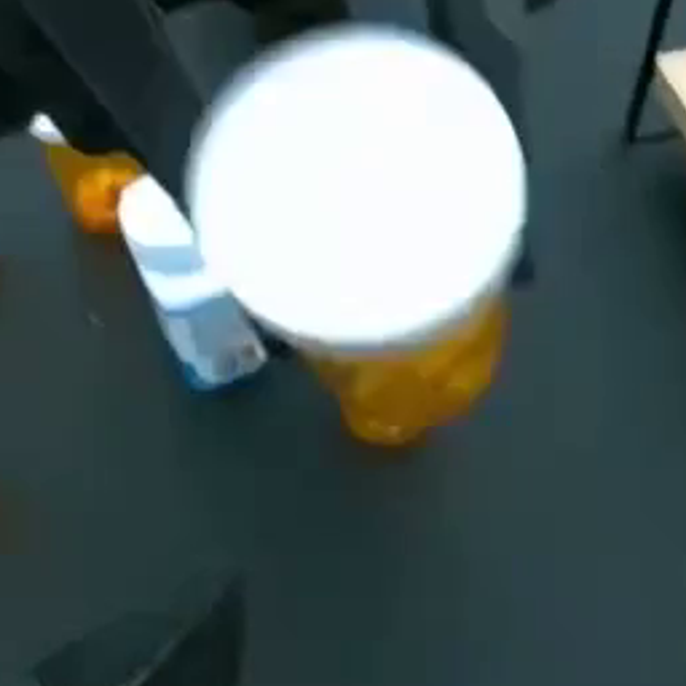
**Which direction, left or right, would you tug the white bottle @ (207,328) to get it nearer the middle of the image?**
right

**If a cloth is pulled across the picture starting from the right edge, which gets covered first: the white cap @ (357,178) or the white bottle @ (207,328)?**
the white cap

